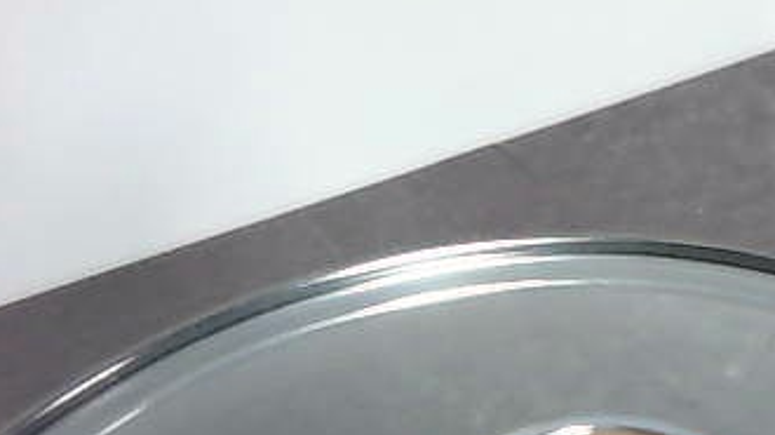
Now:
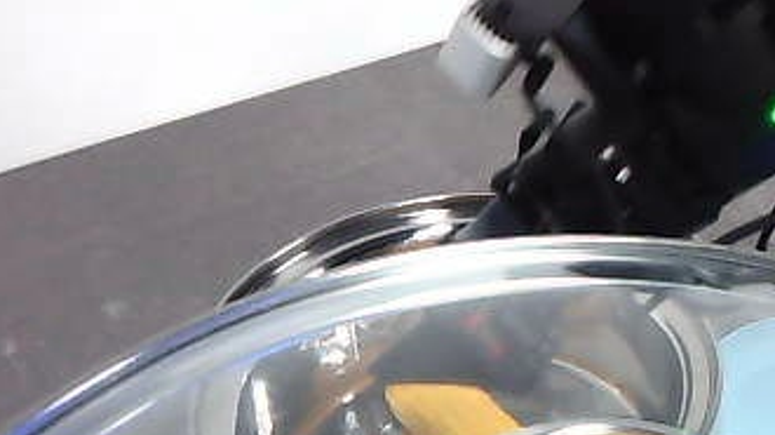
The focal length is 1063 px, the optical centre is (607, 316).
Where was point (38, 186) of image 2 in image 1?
out of view
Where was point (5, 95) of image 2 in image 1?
out of view
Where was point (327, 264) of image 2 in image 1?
out of view
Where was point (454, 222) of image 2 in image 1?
out of view
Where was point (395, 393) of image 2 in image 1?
out of view
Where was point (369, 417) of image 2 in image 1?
out of view
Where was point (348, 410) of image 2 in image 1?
out of view
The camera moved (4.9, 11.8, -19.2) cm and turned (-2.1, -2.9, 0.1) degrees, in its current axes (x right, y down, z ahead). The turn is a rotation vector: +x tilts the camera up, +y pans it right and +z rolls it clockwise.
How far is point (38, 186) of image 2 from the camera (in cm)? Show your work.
In image 1: out of view, so can't triangulate
Estimated depth ≈ 80.2 cm
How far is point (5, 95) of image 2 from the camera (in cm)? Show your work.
In image 1: out of view, so can't triangulate
Estimated depth ≈ 78.6 cm
